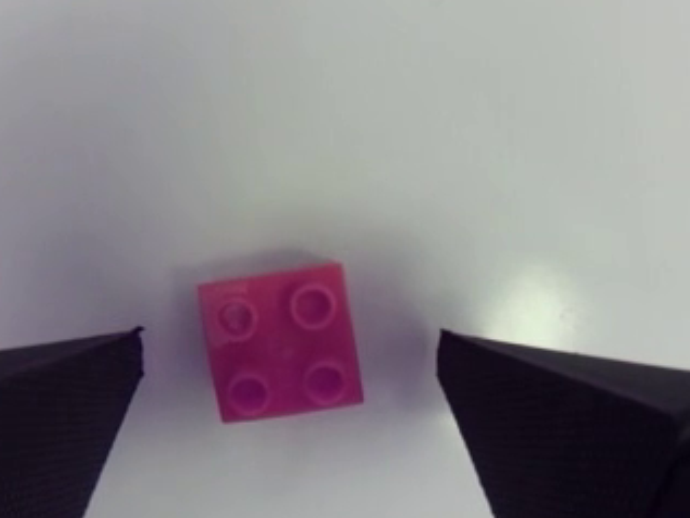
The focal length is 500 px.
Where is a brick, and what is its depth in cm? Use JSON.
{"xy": [279, 340], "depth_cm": 10.6}
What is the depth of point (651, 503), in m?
0.04
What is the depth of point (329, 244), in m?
0.12
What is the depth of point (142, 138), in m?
0.13
